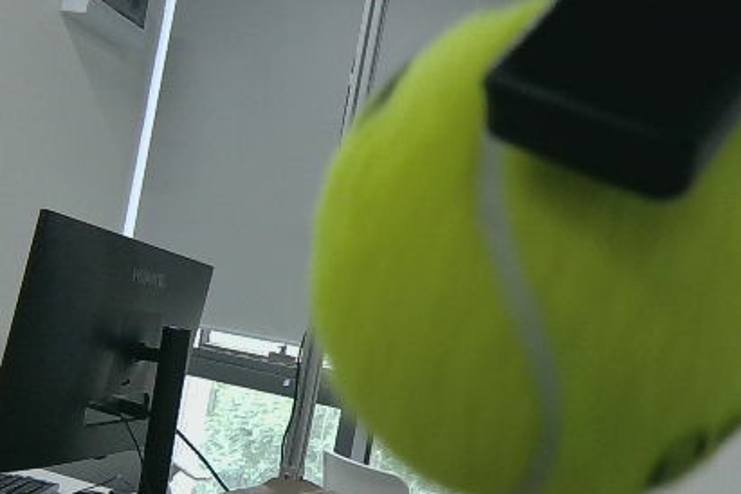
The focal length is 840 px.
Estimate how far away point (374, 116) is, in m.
0.103
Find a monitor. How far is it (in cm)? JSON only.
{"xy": [107, 318], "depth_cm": 113.7}
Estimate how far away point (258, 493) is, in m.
1.282
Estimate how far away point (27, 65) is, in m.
2.241
